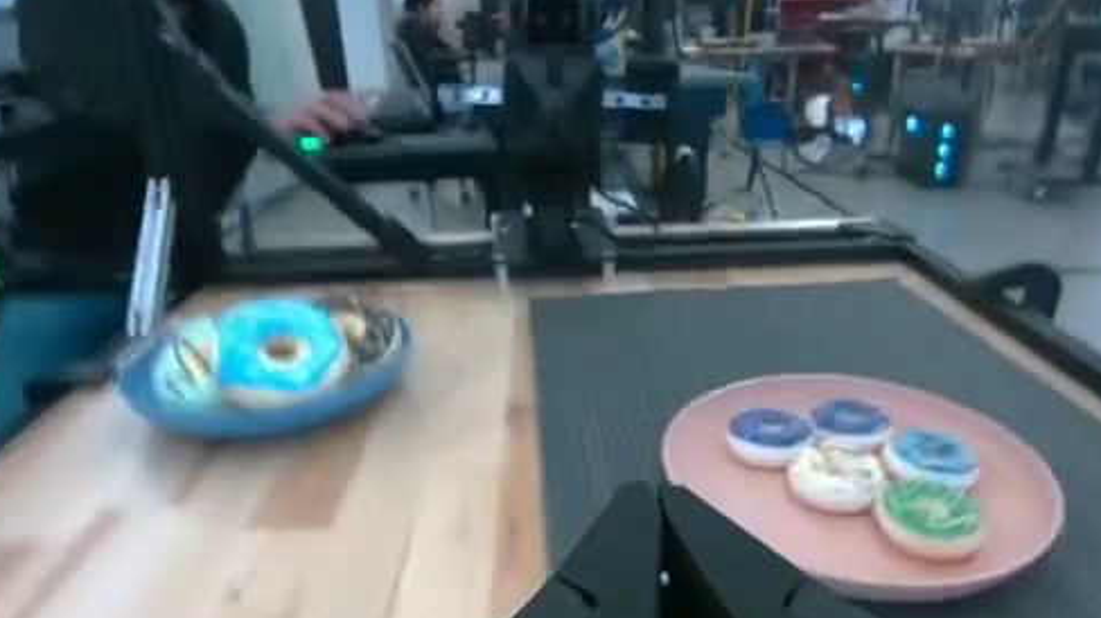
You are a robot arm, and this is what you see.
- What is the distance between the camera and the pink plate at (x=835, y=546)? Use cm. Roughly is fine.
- 35 cm
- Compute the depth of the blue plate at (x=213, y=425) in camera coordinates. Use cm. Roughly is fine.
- 44 cm
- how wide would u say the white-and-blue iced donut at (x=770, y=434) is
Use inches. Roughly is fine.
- 2 in
